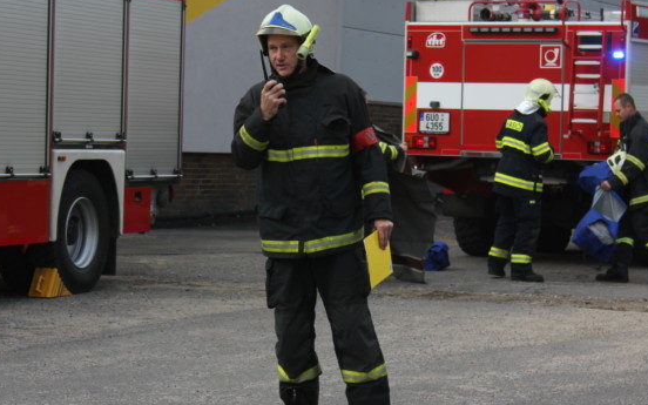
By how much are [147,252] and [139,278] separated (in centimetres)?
242

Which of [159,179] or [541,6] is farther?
[541,6]

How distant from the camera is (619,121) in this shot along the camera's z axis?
13.5 m

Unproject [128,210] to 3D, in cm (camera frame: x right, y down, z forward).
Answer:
(-168, 7, 1186)

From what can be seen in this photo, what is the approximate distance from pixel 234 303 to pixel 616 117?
4803mm

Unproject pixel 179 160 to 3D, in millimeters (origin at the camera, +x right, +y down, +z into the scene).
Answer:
(-1303, -380, 12428)

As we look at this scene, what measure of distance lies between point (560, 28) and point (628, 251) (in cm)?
249

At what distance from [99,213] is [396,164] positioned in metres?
2.53

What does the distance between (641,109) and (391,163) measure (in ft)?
11.5

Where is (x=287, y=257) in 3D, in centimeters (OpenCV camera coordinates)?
(-15, 23, 572)

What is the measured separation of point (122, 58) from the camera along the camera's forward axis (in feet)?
38.0

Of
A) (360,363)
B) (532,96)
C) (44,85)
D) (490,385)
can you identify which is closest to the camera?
(360,363)

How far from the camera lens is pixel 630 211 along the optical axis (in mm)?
12904

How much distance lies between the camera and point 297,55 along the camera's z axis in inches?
223

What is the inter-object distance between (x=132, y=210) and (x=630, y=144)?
181 inches

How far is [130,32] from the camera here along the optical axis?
11.7m

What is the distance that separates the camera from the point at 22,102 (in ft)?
34.4

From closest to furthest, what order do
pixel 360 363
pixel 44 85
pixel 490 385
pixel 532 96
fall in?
1. pixel 360 363
2. pixel 490 385
3. pixel 44 85
4. pixel 532 96

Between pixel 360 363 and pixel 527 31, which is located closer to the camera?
pixel 360 363

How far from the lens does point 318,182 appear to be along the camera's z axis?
18.8 ft

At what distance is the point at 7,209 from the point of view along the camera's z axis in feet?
33.9

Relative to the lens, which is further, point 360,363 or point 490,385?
point 490,385

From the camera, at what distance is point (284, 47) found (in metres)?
5.66
